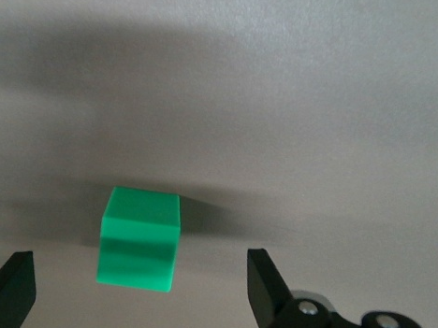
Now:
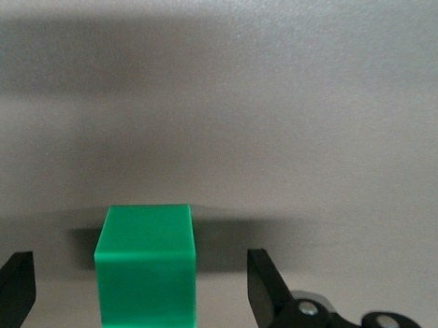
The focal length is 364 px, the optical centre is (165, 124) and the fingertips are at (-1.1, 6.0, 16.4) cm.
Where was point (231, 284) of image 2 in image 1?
[201, 252]
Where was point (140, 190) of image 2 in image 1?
[137, 168]
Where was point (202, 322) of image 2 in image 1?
[175, 284]
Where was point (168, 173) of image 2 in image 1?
[162, 157]
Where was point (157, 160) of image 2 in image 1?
[154, 145]
